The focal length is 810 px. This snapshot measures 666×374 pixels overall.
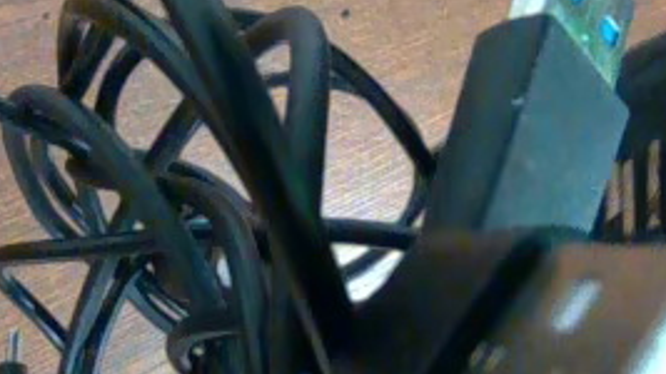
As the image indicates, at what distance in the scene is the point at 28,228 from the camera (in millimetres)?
276

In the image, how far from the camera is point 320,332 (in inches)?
3.55

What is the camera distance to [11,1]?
0.281 m

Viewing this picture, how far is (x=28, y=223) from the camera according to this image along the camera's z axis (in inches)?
10.88

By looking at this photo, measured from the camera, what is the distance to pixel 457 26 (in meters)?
0.403

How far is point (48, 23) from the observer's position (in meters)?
0.287

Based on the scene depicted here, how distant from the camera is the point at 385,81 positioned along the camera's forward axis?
0.374 m

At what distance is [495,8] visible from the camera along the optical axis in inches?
16.49

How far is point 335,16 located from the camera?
361mm
